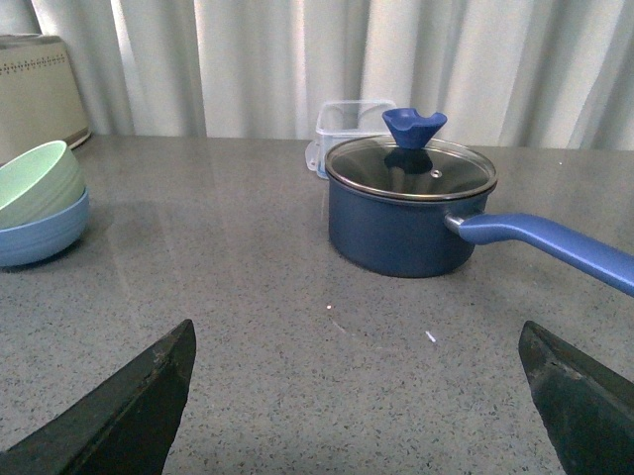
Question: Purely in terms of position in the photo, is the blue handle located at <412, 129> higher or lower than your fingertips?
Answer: higher

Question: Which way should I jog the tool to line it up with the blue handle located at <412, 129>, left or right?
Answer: right

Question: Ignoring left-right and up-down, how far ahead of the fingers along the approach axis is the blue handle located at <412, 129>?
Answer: 293 millimetres

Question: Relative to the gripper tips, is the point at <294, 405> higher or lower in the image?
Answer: lower

